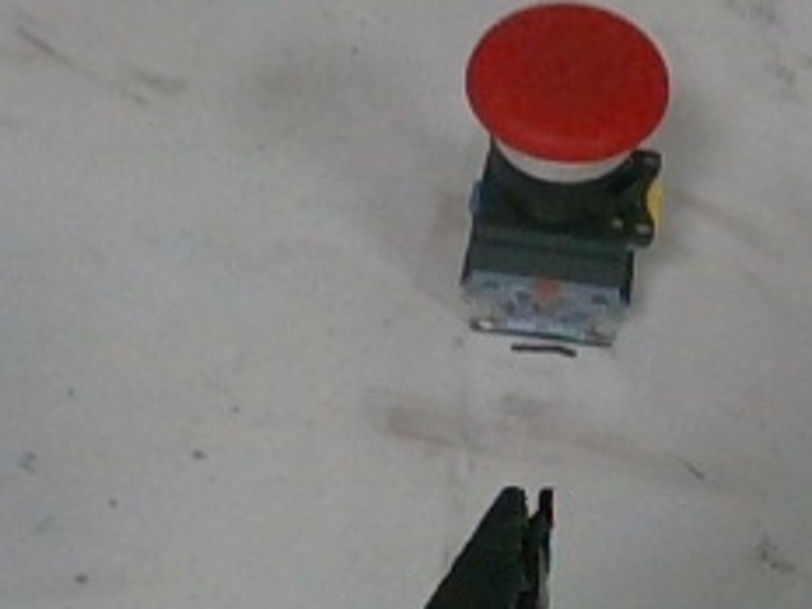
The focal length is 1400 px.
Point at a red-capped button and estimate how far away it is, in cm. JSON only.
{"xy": [565, 82], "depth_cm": 26.1}
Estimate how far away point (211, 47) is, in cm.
35.6
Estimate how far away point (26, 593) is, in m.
0.27
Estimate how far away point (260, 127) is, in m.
0.34
